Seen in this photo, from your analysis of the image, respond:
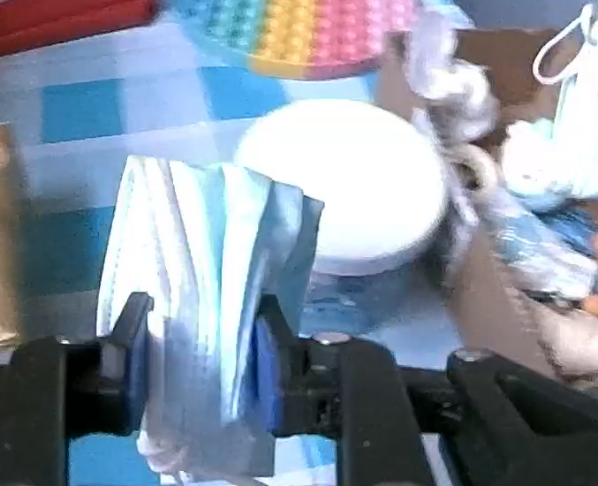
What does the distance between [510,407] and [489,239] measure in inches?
8.99

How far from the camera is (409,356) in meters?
0.309

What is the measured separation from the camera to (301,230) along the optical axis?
150 mm

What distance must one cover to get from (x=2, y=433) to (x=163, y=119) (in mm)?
346

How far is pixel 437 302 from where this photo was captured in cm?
33.1

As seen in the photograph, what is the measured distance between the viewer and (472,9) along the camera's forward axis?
1041 mm

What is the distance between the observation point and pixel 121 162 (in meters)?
0.369

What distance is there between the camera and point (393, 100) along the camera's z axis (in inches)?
14.63

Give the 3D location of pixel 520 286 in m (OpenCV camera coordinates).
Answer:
(0.110, 0.024, 0.314)

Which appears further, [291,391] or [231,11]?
[231,11]

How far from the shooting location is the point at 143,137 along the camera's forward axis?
384 mm

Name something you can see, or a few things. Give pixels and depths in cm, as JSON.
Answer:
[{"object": "checked tablecloth", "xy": [80, 108], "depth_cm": 39.6}, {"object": "white round lid", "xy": [345, 178], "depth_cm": 28.4}]

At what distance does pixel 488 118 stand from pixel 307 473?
227 millimetres

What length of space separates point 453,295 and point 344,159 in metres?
0.092

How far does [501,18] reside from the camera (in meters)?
0.976

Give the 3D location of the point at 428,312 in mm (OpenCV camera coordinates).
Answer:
(65, 36, 326)

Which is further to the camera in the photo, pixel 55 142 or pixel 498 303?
pixel 55 142

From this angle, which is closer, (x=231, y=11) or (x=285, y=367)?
(x=285, y=367)
